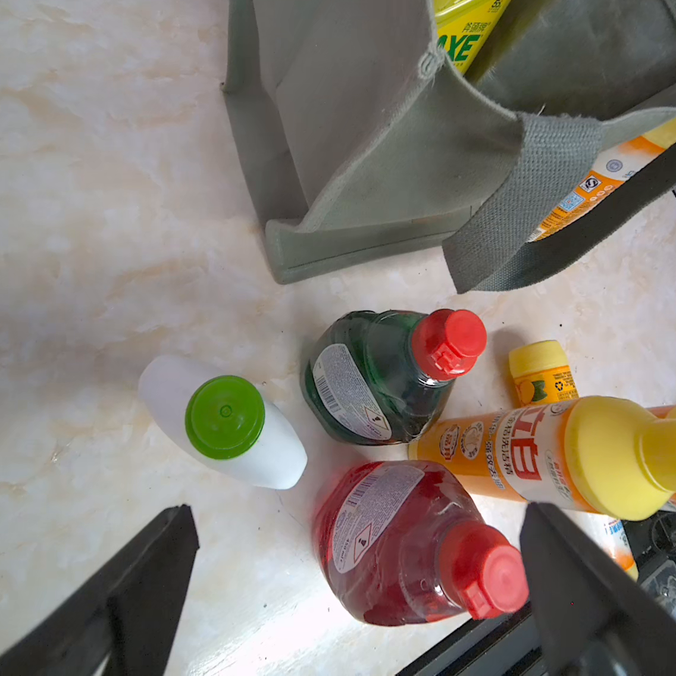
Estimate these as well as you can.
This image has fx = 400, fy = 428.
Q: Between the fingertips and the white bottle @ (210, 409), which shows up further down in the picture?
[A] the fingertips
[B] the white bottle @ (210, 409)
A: [A] the fingertips
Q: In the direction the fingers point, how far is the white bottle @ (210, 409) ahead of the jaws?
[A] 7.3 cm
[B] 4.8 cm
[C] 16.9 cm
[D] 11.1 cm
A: [B] 4.8 cm
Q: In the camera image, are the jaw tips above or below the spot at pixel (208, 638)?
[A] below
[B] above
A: [B] above
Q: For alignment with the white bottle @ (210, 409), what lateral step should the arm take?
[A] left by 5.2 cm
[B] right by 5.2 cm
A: [A] left by 5.2 cm
